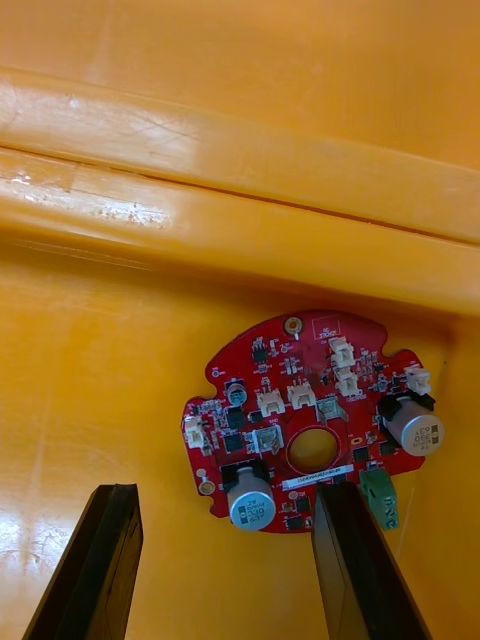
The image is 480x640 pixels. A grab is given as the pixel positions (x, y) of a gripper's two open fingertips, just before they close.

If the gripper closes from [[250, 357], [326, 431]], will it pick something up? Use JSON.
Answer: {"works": false, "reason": "slips"}

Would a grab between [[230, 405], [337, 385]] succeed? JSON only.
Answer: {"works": false, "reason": "blocked"}

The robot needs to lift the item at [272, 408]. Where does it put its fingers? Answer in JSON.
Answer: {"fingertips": [[279, 359], [289, 432]]}

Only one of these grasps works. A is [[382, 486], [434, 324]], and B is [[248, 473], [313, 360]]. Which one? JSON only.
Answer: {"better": "A", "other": "misses"}

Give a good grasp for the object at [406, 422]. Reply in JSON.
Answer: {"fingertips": [[367, 415], [441, 410]]}

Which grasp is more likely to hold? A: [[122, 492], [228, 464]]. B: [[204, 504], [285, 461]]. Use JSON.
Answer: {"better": "B", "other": "finger_hits_object"}

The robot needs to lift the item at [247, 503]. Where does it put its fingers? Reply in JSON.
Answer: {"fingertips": [[194, 502], [297, 475]]}

